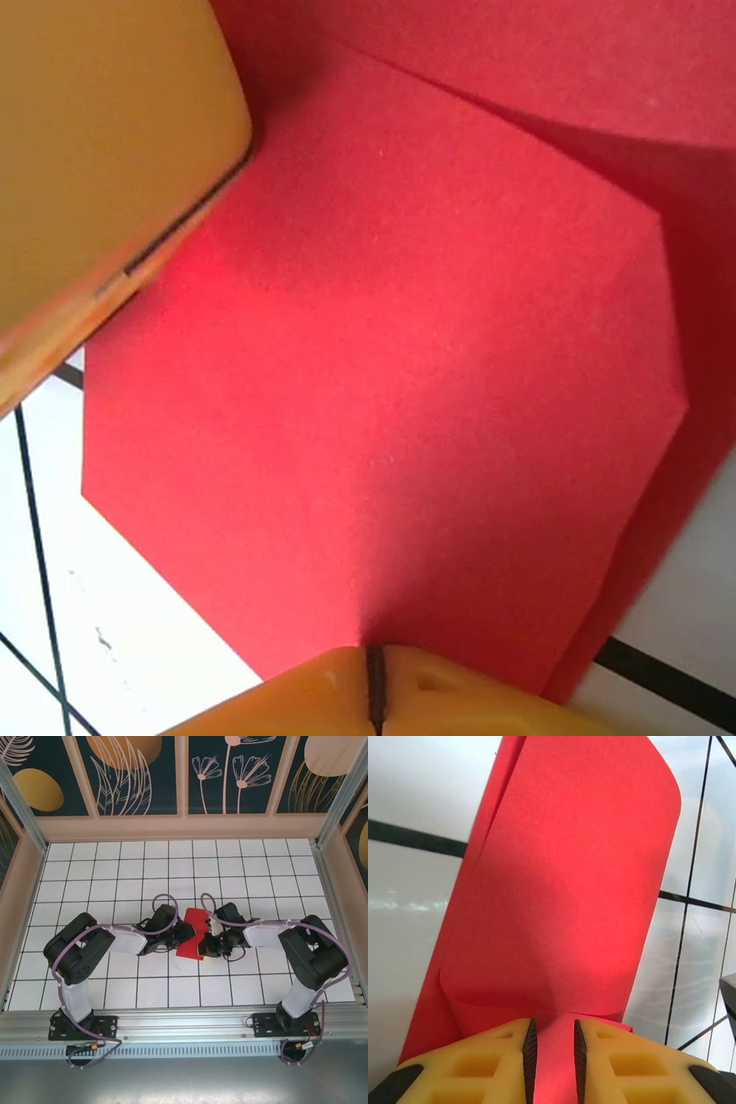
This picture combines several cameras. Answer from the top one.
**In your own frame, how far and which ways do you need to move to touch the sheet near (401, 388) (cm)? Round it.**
right 0 cm / up 4 cm / forward 0 cm

